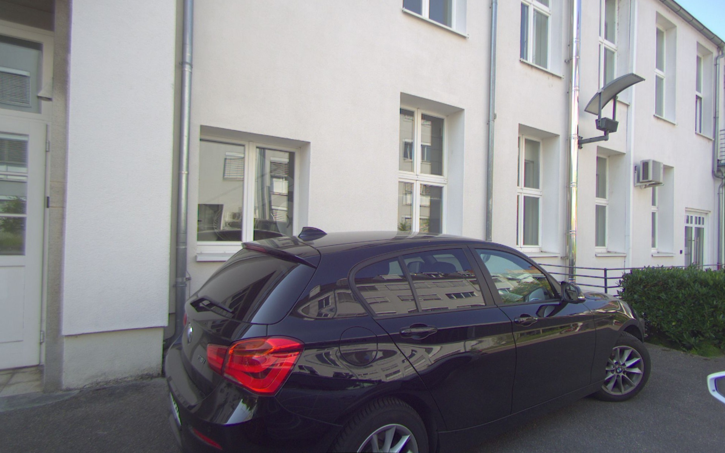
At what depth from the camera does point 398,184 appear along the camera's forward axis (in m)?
6.28

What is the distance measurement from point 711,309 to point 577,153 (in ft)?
14.1

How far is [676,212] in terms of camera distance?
10972 mm

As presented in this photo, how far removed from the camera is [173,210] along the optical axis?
399 centimetres

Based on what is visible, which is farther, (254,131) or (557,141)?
(557,141)

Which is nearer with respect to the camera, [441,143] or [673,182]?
[441,143]

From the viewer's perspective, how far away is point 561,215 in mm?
7875

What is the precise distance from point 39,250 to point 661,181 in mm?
13864

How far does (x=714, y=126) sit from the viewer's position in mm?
12475

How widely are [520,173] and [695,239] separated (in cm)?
918

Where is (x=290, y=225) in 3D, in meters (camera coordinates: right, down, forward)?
(-1.03, -0.05, 5.14)

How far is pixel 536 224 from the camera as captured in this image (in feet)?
26.4

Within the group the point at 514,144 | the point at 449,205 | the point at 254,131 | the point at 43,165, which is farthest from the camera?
the point at 514,144

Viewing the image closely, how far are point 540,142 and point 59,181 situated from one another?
8249 millimetres

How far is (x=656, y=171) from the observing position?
30.8 ft

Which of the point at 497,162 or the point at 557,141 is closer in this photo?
the point at 497,162

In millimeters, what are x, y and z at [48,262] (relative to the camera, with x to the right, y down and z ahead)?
(-2647, 269, 3112)

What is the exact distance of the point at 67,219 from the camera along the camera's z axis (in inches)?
122

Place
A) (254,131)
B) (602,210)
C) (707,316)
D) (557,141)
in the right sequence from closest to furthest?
(254,131), (707,316), (557,141), (602,210)

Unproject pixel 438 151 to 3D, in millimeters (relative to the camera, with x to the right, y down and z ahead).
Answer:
(1342, -1369, 6836)

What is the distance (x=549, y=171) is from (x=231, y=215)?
21.4 feet

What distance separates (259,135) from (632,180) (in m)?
9.37

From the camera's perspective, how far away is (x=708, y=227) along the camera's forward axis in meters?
12.4
